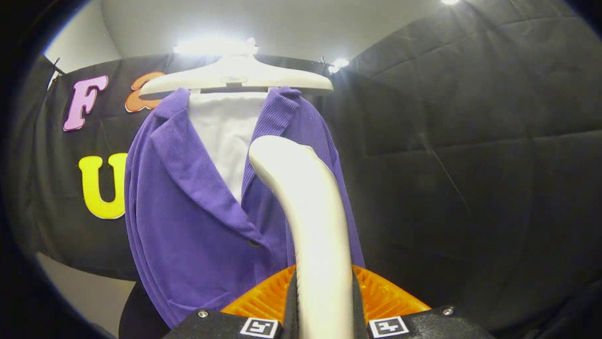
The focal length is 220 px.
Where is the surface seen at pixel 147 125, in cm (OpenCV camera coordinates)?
(-26.4, -8.5, 29.4)

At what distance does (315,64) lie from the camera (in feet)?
4.02

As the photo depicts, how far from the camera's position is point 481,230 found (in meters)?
0.40

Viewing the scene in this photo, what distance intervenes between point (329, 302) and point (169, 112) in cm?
35.2

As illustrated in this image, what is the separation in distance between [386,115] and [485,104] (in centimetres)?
42.3

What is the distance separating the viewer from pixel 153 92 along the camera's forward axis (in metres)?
0.32

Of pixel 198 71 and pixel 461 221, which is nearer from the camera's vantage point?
pixel 198 71

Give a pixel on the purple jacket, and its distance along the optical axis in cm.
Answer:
(192, 217), 28.8 cm

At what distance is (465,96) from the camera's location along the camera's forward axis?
1.487 ft

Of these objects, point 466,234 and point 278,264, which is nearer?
point 278,264

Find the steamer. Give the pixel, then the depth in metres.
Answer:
(315, 244), 0.110 metres

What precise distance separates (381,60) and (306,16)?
5.468ft

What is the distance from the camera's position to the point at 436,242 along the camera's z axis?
541 mm

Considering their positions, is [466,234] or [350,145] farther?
[350,145]

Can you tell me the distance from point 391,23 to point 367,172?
2245 millimetres

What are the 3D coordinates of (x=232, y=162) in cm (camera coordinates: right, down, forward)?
(-10.8, -1.3, 32.8)

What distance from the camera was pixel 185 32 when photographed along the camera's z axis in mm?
1731

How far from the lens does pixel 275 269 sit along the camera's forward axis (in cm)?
29.3

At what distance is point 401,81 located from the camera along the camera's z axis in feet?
2.29
